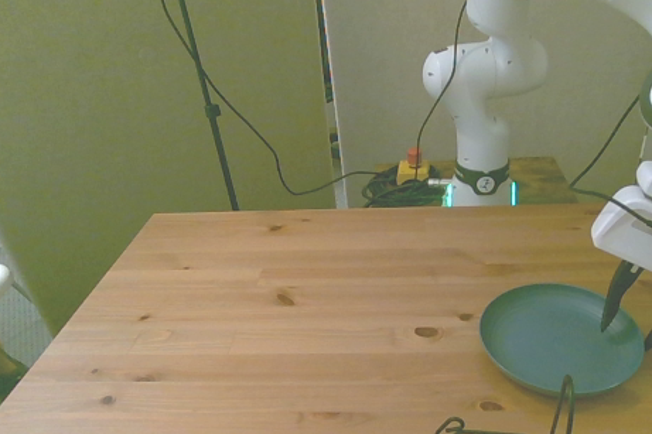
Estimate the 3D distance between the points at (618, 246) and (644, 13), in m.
0.309
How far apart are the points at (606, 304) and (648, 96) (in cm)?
23.7
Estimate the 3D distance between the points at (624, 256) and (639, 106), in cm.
16.6
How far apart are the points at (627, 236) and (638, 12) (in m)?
0.300
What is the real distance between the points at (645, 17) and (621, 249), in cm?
30.9
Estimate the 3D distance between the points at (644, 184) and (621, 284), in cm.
12.8
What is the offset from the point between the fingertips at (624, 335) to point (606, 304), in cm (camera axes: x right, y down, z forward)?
-3.0, -4.0, -1.9
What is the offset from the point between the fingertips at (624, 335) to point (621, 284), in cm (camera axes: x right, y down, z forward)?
-1.8, -6.4, -3.6
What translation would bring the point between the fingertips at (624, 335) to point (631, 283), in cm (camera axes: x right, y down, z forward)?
-0.8, -6.6, -4.0
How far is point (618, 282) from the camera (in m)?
0.632
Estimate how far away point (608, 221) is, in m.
0.596
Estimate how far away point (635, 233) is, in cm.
59.8
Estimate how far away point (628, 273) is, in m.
0.625
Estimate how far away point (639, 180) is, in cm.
57.4
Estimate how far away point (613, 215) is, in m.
0.592
